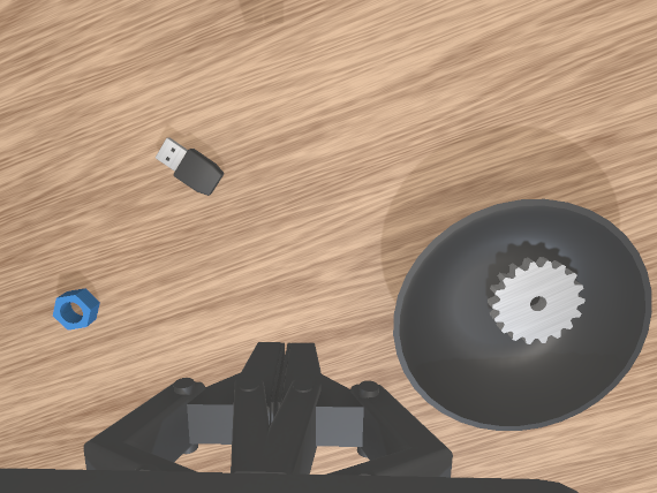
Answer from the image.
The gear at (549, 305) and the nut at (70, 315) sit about 25.6 cm from each other.
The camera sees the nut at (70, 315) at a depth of 23.5 cm.
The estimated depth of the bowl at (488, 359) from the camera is 24.0 cm.
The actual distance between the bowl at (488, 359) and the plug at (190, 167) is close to 18.9 cm.
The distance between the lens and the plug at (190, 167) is 20.9 cm.
